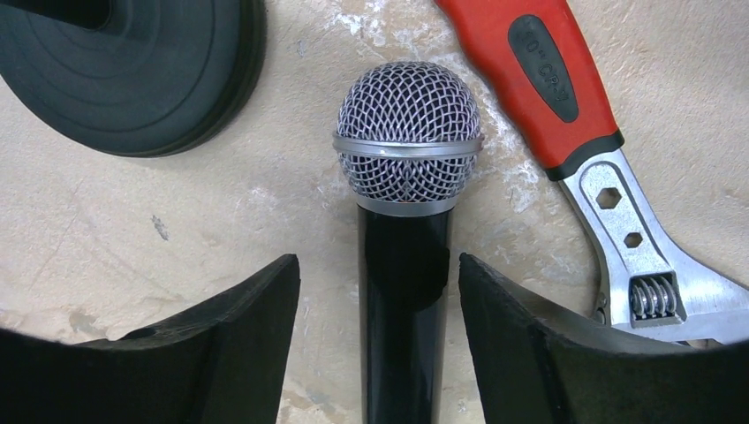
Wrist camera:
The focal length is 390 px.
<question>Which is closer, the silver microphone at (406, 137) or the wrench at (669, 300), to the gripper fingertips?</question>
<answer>the silver microphone</answer>
